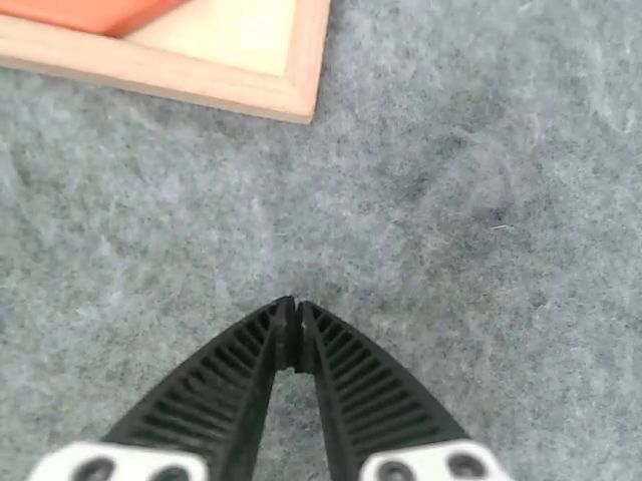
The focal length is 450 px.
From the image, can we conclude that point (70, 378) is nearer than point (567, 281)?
Yes

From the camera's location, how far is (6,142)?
0.394 ft

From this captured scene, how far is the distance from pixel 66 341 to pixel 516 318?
0.435ft

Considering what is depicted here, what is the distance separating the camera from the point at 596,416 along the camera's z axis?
15.1 centimetres

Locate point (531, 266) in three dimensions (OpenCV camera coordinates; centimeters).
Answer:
(6.5, 0.8, 14.9)

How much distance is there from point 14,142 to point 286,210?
74mm

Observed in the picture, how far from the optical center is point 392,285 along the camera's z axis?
139mm

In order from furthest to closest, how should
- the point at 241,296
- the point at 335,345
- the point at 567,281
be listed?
the point at 567,281
the point at 241,296
the point at 335,345

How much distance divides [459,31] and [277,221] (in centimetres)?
8.7

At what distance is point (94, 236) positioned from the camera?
12.3cm

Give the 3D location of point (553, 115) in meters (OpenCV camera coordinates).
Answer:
(0.075, -0.042, 0.154)

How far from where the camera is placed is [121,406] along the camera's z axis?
0.12 metres

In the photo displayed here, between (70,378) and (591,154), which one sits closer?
(70,378)

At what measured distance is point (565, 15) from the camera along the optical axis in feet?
0.52

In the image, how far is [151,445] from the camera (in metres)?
0.07

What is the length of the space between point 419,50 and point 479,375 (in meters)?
0.10

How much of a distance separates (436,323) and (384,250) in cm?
2.8

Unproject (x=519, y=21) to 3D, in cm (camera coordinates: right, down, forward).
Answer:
(6.3, -7.4, 15.4)

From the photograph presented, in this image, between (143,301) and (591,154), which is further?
(591,154)

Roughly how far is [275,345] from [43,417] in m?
0.07

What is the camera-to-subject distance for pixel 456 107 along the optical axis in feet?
0.48

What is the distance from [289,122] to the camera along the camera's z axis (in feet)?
0.45

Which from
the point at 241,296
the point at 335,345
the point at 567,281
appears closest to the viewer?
the point at 335,345
